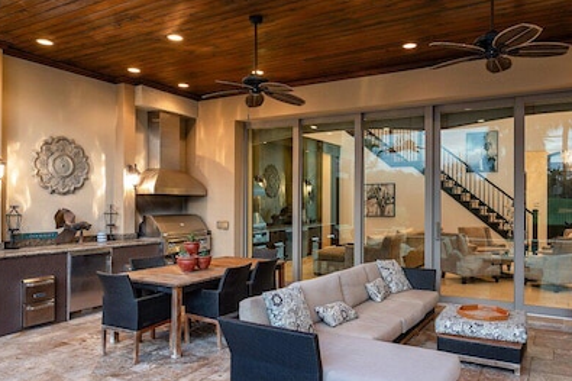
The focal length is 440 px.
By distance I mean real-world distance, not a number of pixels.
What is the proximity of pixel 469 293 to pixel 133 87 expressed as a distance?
6.00 metres

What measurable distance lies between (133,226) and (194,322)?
232 cm

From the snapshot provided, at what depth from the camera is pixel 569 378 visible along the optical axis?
3463 mm

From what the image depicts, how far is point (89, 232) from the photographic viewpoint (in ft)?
22.6

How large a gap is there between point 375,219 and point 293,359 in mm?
4051

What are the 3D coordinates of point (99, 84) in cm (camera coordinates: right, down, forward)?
(-280, -159, 705)

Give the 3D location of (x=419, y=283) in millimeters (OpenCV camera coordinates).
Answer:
(1692, 1172, 5344)

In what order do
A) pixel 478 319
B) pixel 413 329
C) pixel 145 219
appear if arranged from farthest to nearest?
pixel 145 219
pixel 413 329
pixel 478 319

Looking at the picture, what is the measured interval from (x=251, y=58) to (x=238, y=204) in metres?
2.65

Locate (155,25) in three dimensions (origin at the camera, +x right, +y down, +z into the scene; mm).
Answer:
(-1384, -1780, 4985)

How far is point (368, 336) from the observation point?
11.8 ft

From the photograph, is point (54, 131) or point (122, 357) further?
point (54, 131)

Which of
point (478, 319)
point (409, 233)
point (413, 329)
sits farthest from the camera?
point (409, 233)

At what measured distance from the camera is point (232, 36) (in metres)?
5.25

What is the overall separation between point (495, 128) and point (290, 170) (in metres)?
3.36

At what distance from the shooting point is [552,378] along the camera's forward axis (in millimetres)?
3482

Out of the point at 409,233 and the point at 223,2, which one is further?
the point at 409,233

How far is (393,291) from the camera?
5088 mm

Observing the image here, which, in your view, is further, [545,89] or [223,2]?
[545,89]

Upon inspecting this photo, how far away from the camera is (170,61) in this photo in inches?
246

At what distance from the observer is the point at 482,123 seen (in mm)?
5821

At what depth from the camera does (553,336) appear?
15.1ft

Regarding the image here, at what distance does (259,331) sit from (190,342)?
7.05ft
